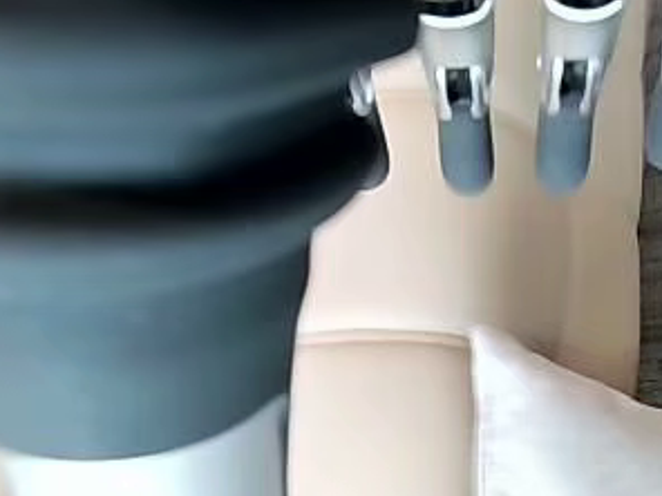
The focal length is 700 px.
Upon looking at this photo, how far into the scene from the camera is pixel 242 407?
64mm

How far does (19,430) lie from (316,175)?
0.033 metres

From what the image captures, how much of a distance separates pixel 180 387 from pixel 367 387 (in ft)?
1.279

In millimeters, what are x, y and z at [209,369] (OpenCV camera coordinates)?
(-10, 10, 60)

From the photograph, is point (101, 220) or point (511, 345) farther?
point (511, 345)

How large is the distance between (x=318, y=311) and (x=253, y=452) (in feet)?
1.318

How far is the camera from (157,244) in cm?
5.3

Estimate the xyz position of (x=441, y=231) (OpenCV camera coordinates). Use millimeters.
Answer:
(75, -11, 471)

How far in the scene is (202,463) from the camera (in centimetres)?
6.4

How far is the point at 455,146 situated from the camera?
165 millimetres

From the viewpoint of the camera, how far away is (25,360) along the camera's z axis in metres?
0.058

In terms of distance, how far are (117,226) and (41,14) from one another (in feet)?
0.046

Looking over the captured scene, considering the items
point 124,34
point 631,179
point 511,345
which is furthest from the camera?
point 631,179

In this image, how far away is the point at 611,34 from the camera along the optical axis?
0.455 ft

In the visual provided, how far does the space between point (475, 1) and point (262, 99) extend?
75 millimetres

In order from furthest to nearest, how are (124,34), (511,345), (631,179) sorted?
1. (631,179)
2. (511,345)
3. (124,34)

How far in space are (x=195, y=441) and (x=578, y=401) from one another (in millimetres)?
354

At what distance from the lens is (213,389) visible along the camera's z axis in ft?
0.200

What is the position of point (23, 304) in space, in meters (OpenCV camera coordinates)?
(-0.022, 0.004, 0.055)

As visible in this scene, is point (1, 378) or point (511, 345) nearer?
point (1, 378)

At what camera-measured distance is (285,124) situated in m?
0.059

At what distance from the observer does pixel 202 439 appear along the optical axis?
6.3cm
